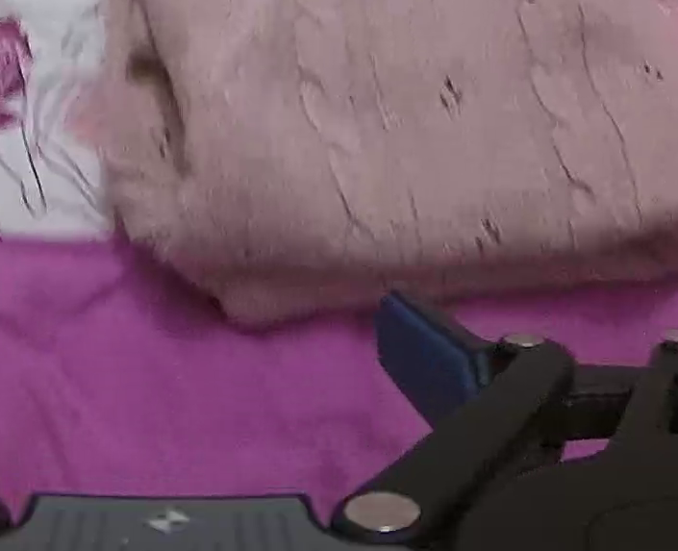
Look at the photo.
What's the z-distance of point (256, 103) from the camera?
20.1 cm
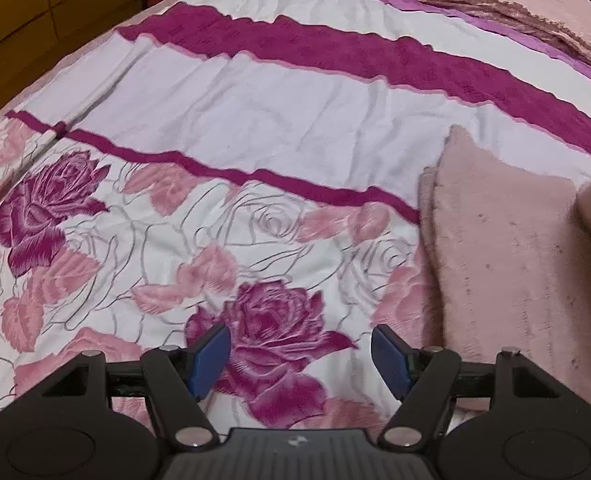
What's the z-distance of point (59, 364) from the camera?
17.0 cm
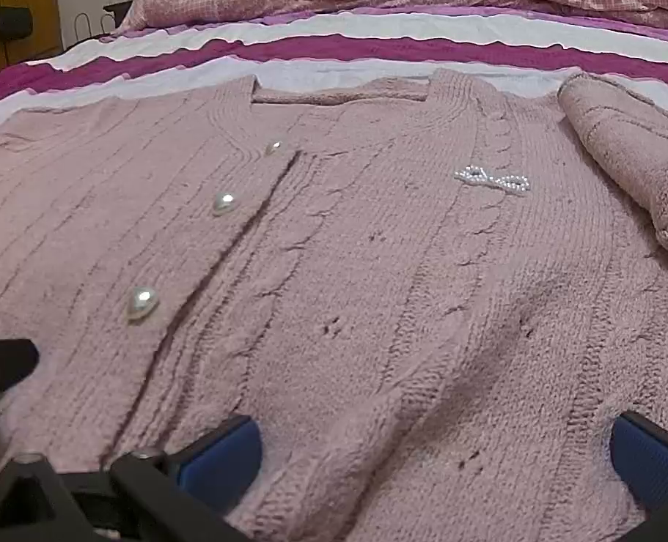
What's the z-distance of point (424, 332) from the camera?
16.1 cm
